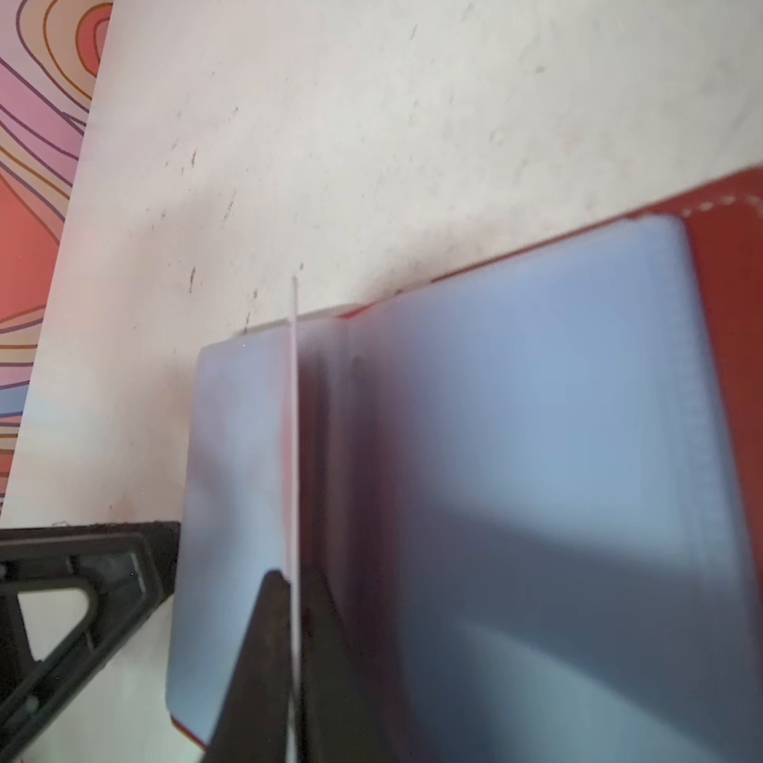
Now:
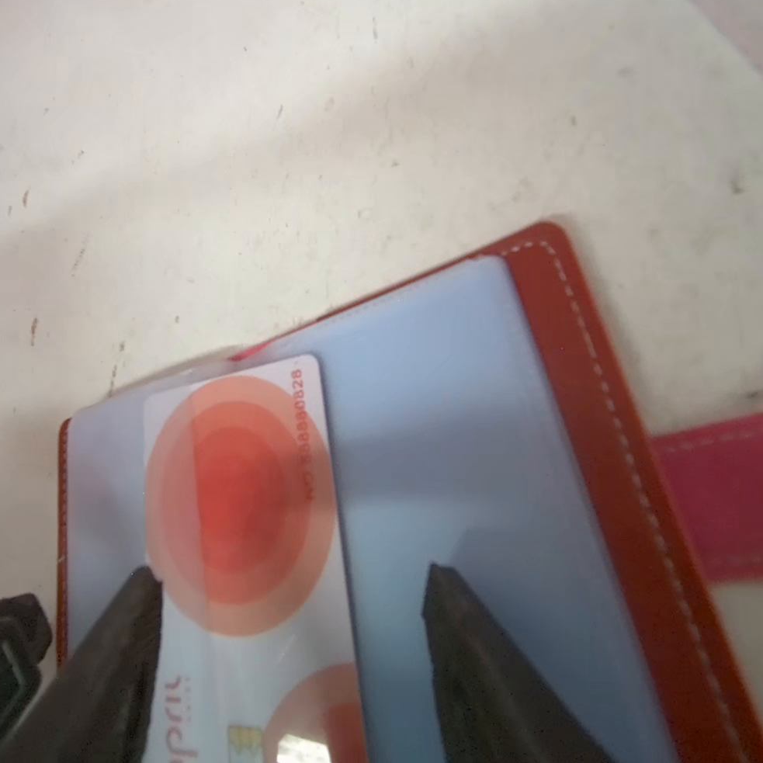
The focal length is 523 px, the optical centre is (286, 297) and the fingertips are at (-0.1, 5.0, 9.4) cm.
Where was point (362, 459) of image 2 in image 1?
[465, 434]
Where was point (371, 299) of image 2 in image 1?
[492, 263]
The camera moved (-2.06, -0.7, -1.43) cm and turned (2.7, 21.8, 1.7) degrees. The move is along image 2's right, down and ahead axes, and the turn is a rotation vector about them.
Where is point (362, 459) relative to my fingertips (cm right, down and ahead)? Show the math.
Same point in image 1: (465, 434)
Lens distortion: small
Without the rotation = (465, 434) rotated by (-2.7, -21.8, -1.7) degrees = (264, 450)
Parallax in x = 264 - 362 = -98 px
Pixels from centre = 264 - 286 = -22 px
Depth = (focal length · move right - pixels from centre · move ahead) / parallax = (523 · (-2.06) - (-22) · (-1.43)) / (-98) = (-1077.38 - 31.46) / (-98) = -1108.84 / (-98) = 11.3 cm
Right of the camera ≈ 1.6 cm
Down from the camera ≈ 3.3 cm
Offset = (right, down, depth) - fingertips = (1.6, 3.3, 11.3) - (-0.1, 5.0, 9.4) = (1.7, -1.7, 1.9) cm
Is that point where the fingertips would close? no
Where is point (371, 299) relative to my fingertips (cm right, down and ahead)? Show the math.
Same point in image 1: (492, 263)
Lens distortion: small
Without the rotation = (492, 263) rotated by (-2.7, -21.8, -1.7) degrees = (282, 287)
Parallax in x = 282 - 371 = -89 px
Pixels from centre = 282 - 286 = -4 px
Depth = (focal length · move right - pixels from centre · move ahead) / parallax = (523 · (-2.06) - (-4) · (-1.43)) / (-89) = (-1077.38 - 5.72) / (-89) = -1083.1 / (-89) = 12.2 cm
Right of the camera = (x - centre x) · depth / focal length = (371 - 286) · 12.2 / 523 = 2.0 cm
Down from the camera = (y - centre y) · depth / focal length = (299 - 297) · 12.2 / 523 = 0.0 cm
Offset = (right, down, depth) - fingertips = (2.0, 0.0, 12.2) - (-0.1, 5.0, 9.4) = (2.1, -5.0, 2.8) cm
Is that point where the fingertips would close? no
